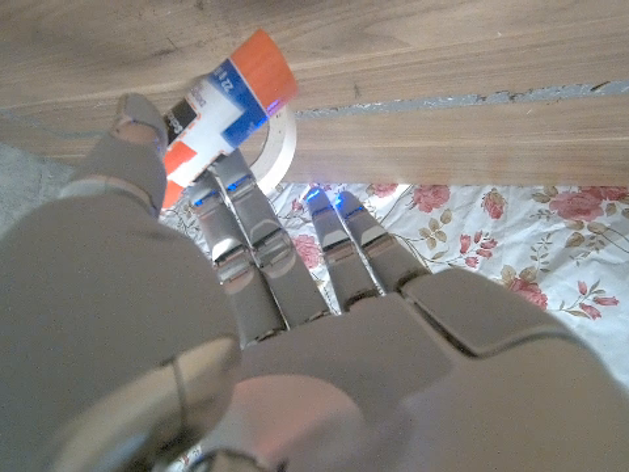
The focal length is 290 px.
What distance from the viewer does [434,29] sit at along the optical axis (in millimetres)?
208

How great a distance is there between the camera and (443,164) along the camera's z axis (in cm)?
43.1

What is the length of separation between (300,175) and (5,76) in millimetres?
404

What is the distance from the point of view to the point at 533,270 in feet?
1.457

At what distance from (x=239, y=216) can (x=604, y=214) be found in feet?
1.782

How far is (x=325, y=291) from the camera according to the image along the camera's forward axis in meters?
0.575

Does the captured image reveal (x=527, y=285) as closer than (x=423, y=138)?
No

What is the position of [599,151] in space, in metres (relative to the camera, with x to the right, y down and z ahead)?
(0.323, -0.088, 0.343)

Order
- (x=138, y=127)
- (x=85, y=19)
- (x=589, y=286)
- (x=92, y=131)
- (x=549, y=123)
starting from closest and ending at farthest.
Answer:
(x=138, y=127) → (x=85, y=19) → (x=549, y=123) → (x=589, y=286) → (x=92, y=131)

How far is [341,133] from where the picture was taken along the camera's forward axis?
374 millimetres

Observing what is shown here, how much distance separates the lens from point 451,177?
1.573 ft

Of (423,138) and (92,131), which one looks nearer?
(423,138)

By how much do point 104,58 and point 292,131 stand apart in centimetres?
19.8

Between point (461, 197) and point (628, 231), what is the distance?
0.211 meters

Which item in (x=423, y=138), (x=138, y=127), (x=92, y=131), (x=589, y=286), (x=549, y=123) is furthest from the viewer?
(x=92, y=131)

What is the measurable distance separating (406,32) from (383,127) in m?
0.138

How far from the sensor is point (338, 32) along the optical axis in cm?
21.9

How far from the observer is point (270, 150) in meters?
0.252

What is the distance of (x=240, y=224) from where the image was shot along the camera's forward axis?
128 mm

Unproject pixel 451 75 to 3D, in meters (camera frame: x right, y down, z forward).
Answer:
(0.114, -0.123, 0.250)

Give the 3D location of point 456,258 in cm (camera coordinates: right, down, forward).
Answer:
(23.2, 3.5, 48.6)

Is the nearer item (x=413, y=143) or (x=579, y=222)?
(x=413, y=143)

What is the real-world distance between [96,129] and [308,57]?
1.293 ft
